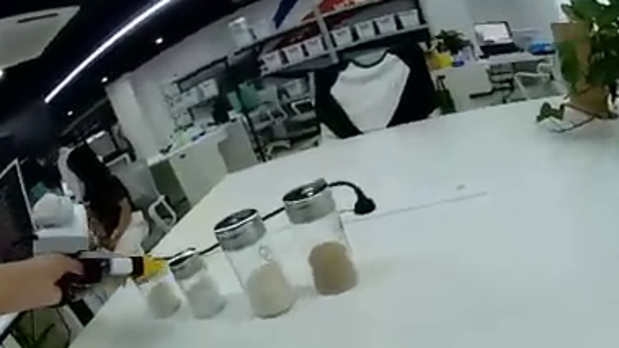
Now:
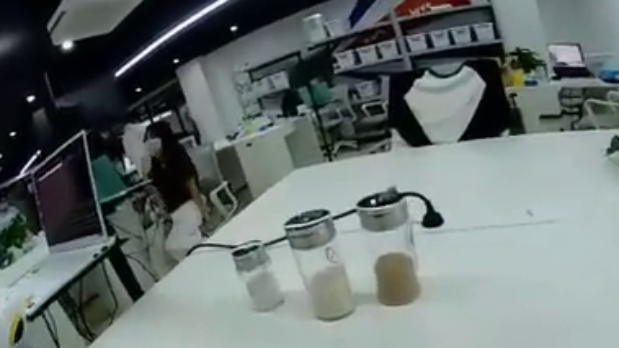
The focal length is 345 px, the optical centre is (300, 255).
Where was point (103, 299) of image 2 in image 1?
[57, 329]
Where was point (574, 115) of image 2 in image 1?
[505, 90]
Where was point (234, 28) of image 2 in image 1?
[160, 41]
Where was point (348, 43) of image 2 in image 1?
[274, 44]
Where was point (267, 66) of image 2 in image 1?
[194, 75]
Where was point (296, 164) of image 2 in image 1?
[230, 169]
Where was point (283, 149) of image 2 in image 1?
[217, 156]
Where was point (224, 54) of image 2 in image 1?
[152, 68]
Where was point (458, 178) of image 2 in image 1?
[388, 164]
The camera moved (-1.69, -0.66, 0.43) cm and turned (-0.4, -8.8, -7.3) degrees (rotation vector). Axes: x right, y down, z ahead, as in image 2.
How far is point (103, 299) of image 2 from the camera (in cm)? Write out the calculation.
In image 1: (57, 329)
Lens distortion: too large to triangulate
Depth by eye ≈ 217.5 cm
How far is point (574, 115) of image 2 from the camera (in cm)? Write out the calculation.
In image 1: (505, 90)
Lens distortion: too large to triangulate
Depth by eye ≈ 281.4 cm
